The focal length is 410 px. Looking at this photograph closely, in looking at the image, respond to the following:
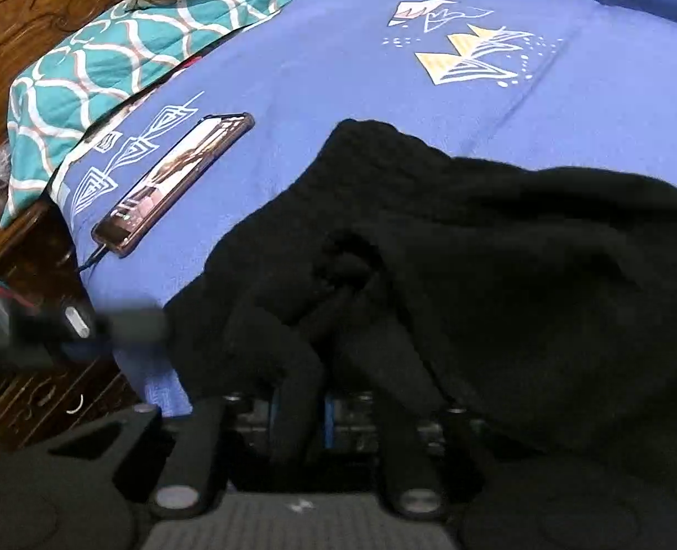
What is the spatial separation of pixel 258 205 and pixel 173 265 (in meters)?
0.069

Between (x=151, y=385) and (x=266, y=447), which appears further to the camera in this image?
(x=151, y=385)

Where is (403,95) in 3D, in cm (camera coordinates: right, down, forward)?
(5.1, -13.7, 29.0)

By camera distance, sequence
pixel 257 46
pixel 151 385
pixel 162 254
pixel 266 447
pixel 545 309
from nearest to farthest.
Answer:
pixel 266 447
pixel 545 309
pixel 151 385
pixel 162 254
pixel 257 46

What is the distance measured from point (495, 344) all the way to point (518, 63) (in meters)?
0.262

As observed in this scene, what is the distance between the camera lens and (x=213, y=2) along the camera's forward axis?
52.6 cm

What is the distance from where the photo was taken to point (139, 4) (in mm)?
492

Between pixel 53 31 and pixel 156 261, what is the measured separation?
31.04 inches

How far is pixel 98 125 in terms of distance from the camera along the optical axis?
0.505 m

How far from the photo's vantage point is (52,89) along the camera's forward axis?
469 millimetres

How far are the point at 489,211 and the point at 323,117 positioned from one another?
0.194 meters

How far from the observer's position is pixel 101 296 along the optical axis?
0.265 m

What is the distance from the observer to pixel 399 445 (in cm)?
7.2

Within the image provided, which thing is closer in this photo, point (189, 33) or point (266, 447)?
point (266, 447)

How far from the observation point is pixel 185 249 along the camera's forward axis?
0.851ft

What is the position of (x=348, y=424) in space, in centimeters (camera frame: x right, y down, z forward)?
(0.3, 3.5, 9.1)

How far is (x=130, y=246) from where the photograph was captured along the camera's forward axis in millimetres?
280

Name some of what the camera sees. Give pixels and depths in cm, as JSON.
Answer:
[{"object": "lit phone", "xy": [174, 181], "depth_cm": 30.9}, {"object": "blue patterned bedsheet", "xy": [419, 93], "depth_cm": 28.5}, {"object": "teal blanket", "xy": [130, 54], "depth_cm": 48.4}]
